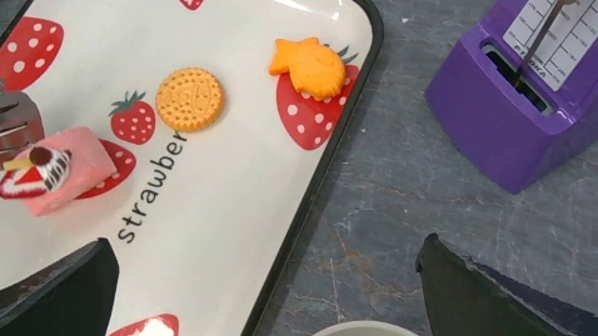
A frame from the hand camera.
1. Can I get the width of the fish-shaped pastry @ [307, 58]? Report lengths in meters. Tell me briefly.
A gripper closing on the fish-shaped pastry @ [307, 58] needs an opening of about 0.034 meters.
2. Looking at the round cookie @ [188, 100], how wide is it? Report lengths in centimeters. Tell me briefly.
The round cookie @ [188, 100] is roughly 4.8 centimeters across.
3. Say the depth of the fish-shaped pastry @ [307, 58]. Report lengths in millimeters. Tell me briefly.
Relative to the camera, the fish-shaped pastry @ [307, 58] sits at a depth of 369 millimeters.
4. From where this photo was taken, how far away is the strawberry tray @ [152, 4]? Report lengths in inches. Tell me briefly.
The strawberry tray @ [152, 4] sits 16.5 inches from the camera.
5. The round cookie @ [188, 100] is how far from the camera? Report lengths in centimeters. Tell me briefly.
The round cookie @ [188, 100] sits 37.2 centimeters from the camera.
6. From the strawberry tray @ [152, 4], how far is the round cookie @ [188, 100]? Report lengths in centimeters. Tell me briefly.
The estimated distance from the round cookie @ [188, 100] to the strawberry tray @ [152, 4] is 10.1 centimeters.
